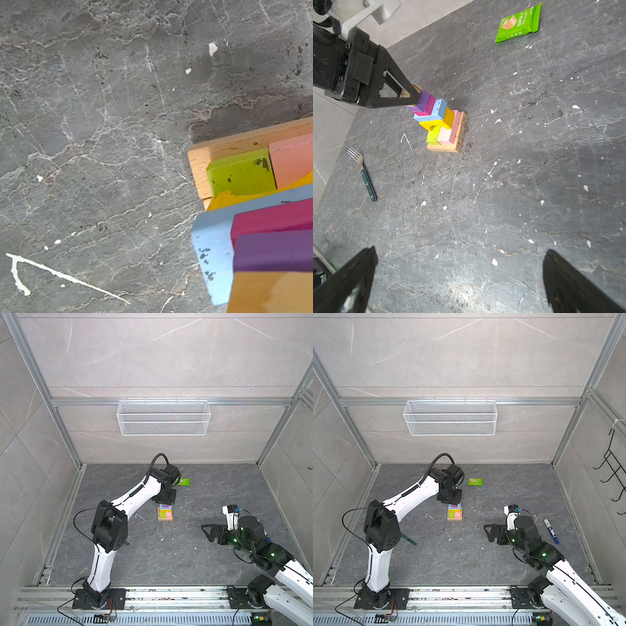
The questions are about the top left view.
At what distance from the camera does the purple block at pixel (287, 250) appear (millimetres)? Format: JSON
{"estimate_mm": 93}

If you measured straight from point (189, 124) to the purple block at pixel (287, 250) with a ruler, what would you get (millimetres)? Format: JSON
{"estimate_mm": 112}

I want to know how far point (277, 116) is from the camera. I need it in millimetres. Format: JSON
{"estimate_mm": 181}

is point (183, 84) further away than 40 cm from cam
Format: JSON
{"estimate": false}

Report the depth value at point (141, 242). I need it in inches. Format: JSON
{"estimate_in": 8.7}

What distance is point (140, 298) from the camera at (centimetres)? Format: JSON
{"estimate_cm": 23.0}

